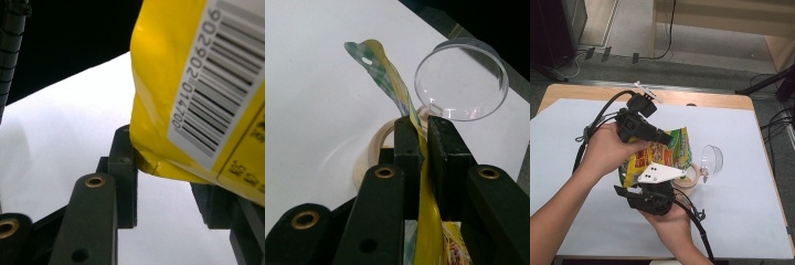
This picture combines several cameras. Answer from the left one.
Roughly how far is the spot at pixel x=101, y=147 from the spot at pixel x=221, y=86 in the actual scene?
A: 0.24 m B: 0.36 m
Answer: A
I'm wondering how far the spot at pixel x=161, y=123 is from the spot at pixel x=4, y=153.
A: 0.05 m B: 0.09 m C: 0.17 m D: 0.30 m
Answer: D
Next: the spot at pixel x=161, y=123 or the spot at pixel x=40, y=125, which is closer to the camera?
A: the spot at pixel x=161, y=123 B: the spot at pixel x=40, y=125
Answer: A
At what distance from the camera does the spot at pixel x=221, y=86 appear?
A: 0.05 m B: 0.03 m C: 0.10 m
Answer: A
